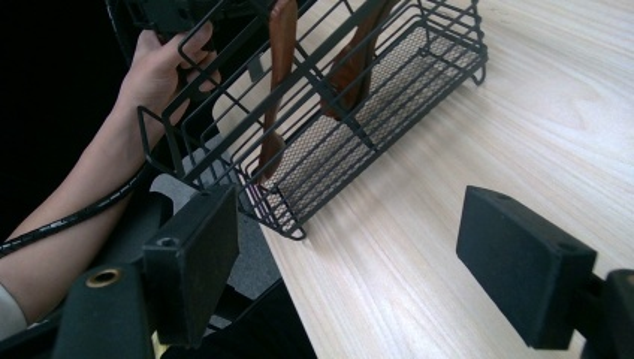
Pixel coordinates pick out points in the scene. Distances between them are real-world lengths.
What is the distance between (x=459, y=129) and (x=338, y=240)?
0.420ft

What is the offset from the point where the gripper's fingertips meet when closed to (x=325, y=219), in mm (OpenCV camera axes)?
(-1, 25, 168)

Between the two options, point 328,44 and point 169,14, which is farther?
point 169,14

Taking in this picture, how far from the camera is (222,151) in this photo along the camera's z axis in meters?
0.176

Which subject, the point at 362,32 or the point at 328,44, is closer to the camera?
the point at 328,44

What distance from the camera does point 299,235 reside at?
28.6 centimetres

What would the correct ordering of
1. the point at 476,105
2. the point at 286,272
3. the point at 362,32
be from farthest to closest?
the point at 286,272 > the point at 476,105 > the point at 362,32

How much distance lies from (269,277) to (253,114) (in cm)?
98.1

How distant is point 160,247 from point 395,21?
1.116 feet

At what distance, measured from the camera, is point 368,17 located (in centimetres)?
19.2

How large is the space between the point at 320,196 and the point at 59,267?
288 mm

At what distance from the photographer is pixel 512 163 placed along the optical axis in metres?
0.219

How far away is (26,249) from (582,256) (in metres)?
0.440

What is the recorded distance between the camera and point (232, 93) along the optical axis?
440mm

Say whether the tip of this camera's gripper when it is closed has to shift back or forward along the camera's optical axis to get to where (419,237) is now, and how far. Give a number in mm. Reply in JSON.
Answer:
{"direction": "forward", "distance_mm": 119}

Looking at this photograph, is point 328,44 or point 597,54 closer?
point 328,44

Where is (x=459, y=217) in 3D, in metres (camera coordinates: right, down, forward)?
(0.099, 0.026, 0.223)

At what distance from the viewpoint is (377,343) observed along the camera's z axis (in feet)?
0.711

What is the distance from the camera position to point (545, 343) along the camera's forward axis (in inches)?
2.72

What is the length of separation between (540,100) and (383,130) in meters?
0.115

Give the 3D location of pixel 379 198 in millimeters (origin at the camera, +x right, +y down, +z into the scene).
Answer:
(51, 14, 261)

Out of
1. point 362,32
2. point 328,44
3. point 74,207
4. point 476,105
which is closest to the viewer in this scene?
point 328,44

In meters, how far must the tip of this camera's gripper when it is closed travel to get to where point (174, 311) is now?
0.062

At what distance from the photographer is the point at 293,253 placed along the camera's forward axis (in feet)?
0.927

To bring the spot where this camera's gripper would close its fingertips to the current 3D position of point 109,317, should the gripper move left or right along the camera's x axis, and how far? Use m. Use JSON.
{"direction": "left", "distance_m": 0.042}

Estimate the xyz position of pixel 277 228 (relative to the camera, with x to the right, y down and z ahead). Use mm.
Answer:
(-29, 36, 249)

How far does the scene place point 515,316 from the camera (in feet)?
0.249
